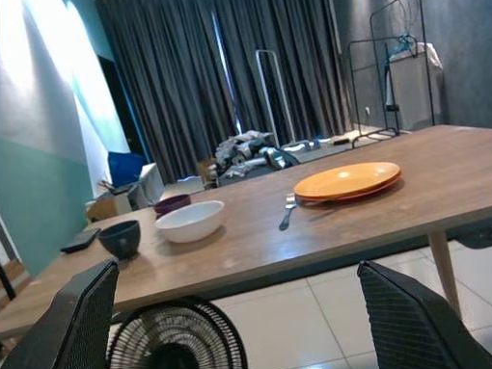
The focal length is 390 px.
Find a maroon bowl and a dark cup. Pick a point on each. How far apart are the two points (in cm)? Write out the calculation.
Maroon bowl: pixel (172, 202), depth: about 91.1 cm
Dark cup: pixel (121, 238), depth: about 73.9 cm
Gap across the image: about 11.4 cm
Depth gap = 91.1 - 73.9 = 17.2 cm
Distance = sqrt(gap across the image^2 + depth gap^2) = sqrt(11.4^2 + 17.2^2) = 20.6 cm
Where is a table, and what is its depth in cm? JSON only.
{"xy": [255, 251], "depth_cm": 61.0}
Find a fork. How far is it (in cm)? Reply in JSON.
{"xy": [288, 208], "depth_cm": 76.3}
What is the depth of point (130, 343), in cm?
77.7
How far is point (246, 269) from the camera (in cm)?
55.8
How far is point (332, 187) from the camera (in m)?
0.755
